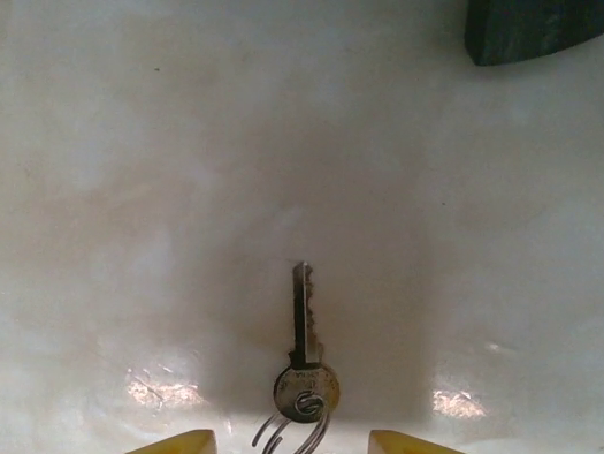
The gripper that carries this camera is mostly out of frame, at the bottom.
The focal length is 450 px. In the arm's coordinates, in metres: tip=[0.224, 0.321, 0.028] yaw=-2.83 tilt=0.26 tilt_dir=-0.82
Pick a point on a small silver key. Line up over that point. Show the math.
Small silver key: at (303, 346)
Spot straight below the gripper: (301, 408)
Gap right in the picture ≈ 0.001 m
Gap up in the picture ≈ 0.016 m
Picture right, in the arm's axes = (cos(yaw), sin(yaw)) = (cos(-2.83), sin(-2.83)) = (-0.952, -0.307)
Picture up, in the arm's axes = (-sin(yaw), cos(yaw)) = (0.307, -0.952)
Move = gap right · picture right + gap up · picture up = 0.001 · (-0.952, -0.307) + 0.016 · (0.307, -0.952) = (0.004, -0.016) m
Goal = tip + move = (0.224, 0.321) + (0.004, -0.016) = (0.228, 0.305) m
Length of the move = √(0.004² + (-0.016)²) = 0.016 m
Lined up before moving (within 0.02 m)? 0.016 < 0.02, so yes
